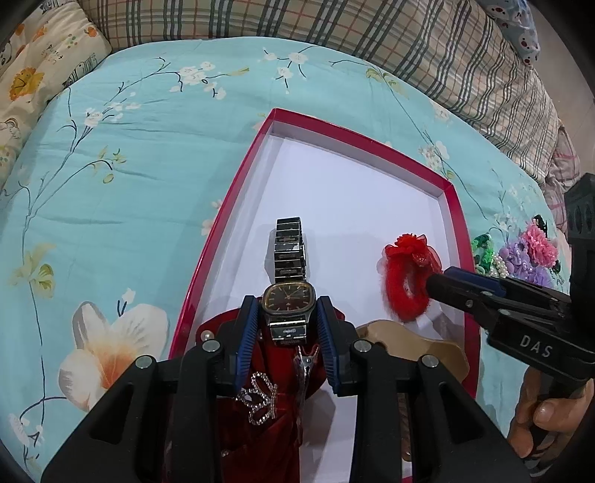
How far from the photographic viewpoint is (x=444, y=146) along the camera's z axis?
0.27 meters

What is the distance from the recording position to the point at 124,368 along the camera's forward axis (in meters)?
0.09

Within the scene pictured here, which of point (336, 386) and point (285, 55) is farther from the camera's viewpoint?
point (285, 55)

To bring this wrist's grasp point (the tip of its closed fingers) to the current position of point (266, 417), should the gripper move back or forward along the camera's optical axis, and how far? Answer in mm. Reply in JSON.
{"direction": "back", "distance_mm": 43}

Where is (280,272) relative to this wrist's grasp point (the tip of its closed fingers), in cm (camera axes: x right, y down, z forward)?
(-0.3, -1.8, 0.2)

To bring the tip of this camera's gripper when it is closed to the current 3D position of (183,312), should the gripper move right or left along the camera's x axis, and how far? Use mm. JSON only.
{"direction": "left", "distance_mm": 48}

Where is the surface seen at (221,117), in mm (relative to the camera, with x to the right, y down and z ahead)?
(-61, -120, 188)

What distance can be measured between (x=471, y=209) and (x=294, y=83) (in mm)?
285

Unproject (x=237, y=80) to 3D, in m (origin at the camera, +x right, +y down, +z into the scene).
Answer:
(-0.054, -0.182, 0.205)

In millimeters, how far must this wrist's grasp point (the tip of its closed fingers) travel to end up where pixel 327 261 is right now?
44

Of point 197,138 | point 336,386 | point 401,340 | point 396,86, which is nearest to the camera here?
point 336,386

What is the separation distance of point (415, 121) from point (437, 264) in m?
0.23

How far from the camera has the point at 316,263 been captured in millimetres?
152

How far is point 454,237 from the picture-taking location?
7.36 inches

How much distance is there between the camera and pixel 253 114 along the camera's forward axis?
0.20 meters

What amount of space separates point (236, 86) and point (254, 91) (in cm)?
2.2

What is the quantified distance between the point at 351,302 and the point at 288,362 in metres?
0.06

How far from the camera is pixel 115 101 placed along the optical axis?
166 mm

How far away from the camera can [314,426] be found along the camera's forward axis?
0.341ft

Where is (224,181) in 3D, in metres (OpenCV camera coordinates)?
(-0.047, -0.047, 0.166)

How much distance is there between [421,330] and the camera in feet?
0.48

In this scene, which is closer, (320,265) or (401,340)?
(401,340)

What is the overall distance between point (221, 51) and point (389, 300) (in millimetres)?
344

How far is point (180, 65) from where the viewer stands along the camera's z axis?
0.20 m

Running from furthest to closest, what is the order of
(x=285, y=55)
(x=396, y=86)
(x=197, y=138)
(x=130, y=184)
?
(x=396, y=86), (x=285, y=55), (x=197, y=138), (x=130, y=184)

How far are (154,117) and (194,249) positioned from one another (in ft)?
0.49
